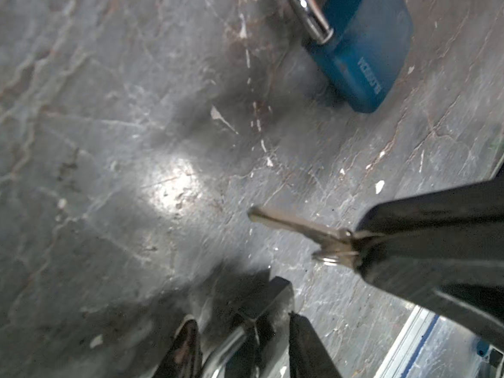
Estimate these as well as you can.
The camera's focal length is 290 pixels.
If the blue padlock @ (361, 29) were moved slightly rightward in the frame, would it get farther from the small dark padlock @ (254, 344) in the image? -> Yes
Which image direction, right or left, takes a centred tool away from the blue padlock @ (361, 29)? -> Left
